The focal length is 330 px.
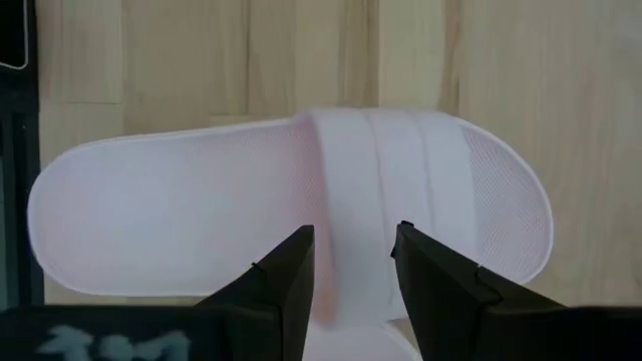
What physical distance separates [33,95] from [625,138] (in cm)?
32.9

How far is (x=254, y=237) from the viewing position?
156 millimetres

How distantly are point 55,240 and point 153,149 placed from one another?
0.059 meters

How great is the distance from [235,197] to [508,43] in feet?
0.559

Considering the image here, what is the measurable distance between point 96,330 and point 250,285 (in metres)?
0.032

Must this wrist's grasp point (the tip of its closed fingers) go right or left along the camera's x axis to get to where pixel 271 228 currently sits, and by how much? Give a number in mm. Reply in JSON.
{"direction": "left", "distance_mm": 35}

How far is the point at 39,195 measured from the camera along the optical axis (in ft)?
0.464

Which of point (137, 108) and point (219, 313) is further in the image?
point (137, 108)

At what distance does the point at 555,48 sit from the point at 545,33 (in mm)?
10

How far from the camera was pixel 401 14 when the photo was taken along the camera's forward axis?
0.576ft

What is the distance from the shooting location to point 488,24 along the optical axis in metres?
0.178

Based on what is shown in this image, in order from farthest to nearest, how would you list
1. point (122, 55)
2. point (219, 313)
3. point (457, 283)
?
point (122, 55), point (457, 283), point (219, 313)

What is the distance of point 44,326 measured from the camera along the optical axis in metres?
0.035

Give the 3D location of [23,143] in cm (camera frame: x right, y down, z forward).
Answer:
(-15.8, -2.0, 16.9)

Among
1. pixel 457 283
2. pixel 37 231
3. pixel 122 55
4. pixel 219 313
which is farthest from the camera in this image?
pixel 122 55

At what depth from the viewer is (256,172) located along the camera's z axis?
154 mm

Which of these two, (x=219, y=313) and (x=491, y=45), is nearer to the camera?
(x=219, y=313)

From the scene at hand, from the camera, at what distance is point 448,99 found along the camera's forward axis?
180mm

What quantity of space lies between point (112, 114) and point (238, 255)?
10.2cm

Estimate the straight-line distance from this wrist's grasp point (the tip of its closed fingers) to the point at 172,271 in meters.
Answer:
0.097

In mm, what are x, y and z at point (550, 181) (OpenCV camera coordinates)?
(131, -1, 185)

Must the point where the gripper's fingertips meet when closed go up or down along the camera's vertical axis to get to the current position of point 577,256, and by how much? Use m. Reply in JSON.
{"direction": "down", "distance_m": 0.025}

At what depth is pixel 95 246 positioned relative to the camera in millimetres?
148

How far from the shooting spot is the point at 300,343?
7.9 cm

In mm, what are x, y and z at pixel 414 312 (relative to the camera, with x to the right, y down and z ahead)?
(25, 35, 87)

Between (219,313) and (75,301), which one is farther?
(75,301)

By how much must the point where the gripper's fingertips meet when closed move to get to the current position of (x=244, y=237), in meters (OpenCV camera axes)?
(-0.048, 0.008, 0.047)
